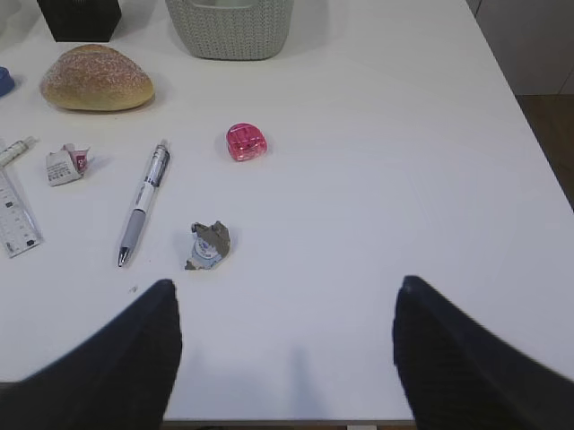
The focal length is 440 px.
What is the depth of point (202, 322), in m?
0.345
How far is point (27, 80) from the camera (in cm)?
53.5
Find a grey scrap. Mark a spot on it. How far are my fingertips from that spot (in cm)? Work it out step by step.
Where the fingertips would meet: pixel (284, 290), depth ≈ 12.1 cm
Grey scrap: pixel (209, 244), depth ≈ 36.4 cm
Ahead = object depth − fingertip depth = 36.4 − 12.1 = 24.3 cm
Right of the fingertips ≈ -6.5 cm
Down from the fingertips ≈ 1.3 cm
Total distance = √(ahead² + right² + down²) = √(24.3² + (-6.5)² + 1.3²) = 25.2 cm
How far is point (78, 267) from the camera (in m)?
0.376
